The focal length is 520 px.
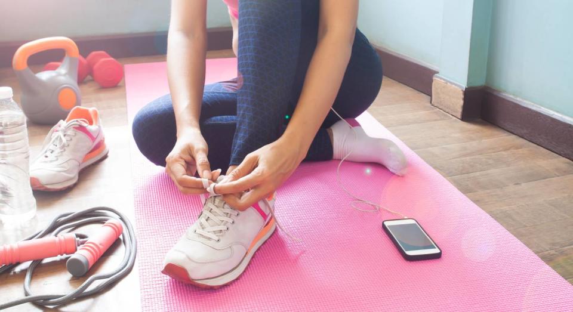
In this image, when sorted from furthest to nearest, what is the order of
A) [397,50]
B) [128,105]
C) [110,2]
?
[110,2]
[397,50]
[128,105]

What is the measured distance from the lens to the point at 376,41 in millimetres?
2619

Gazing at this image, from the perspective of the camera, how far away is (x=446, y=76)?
6.23ft

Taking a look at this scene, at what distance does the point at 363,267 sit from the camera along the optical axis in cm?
95

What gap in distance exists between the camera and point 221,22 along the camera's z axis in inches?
123

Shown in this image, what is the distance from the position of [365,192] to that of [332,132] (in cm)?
21

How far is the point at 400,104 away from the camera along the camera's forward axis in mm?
2008

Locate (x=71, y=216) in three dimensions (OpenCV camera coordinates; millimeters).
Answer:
(-461, 130, 1106)

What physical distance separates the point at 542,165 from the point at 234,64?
1.65 meters

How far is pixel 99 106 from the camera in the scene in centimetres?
202

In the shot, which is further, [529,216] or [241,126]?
[529,216]

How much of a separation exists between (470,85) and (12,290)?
1.50 m

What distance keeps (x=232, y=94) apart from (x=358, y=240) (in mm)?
499

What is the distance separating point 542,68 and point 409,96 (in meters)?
0.64

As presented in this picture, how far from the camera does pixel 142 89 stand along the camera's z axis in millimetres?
2176

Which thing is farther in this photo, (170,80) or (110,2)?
(110,2)

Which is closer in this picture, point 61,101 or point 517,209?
point 517,209

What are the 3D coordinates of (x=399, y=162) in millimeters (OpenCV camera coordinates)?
(284, 16, 1296)

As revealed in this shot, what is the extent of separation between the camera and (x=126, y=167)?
1417 millimetres

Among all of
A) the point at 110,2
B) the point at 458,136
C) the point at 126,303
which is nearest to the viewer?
the point at 126,303

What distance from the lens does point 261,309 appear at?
2.77 feet

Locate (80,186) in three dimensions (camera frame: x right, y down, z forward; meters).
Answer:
(-0.52, 0.08, 1.31)

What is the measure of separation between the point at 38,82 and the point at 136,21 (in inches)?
52.1
